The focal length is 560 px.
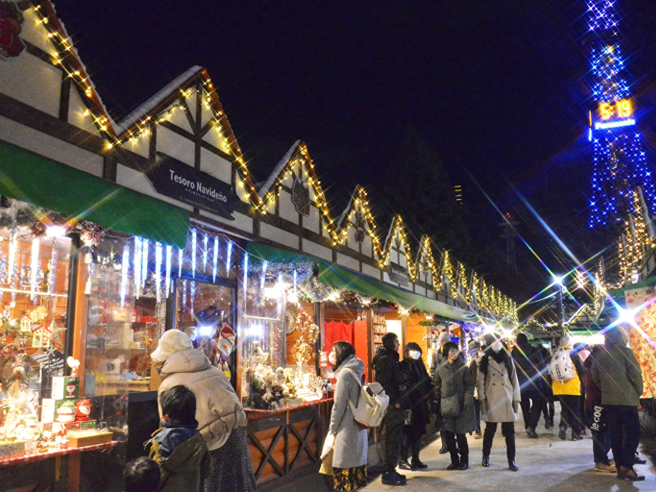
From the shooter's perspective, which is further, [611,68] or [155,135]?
[611,68]

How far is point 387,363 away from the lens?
7.55m

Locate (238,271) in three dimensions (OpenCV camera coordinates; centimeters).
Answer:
(-126, 36, 787)

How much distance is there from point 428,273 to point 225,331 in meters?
13.9

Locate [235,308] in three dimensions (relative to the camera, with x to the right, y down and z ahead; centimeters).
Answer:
(-129, 88, 777)

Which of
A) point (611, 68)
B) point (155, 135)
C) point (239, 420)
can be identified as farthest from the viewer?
point (611, 68)

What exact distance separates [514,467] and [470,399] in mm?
1090

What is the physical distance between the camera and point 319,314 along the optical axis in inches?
408

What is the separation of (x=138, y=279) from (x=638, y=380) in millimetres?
6464

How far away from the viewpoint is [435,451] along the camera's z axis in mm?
9936

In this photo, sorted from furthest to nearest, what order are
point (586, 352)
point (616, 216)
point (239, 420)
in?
point (616, 216) → point (586, 352) → point (239, 420)

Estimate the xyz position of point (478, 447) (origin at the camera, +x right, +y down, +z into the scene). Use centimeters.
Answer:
(280, 374, 1026)

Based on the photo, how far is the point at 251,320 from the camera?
849cm

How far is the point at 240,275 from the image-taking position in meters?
7.89

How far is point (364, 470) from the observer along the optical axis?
562cm

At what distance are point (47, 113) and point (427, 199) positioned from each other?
120 feet

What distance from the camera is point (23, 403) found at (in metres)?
4.62

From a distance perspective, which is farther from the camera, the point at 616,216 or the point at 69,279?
the point at 616,216

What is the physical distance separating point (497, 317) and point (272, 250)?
41430 millimetres

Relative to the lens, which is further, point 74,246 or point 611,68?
point 611,68

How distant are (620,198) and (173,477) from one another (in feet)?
71.6

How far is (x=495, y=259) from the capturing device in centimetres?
5556

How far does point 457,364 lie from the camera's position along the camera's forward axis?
8.64 meters
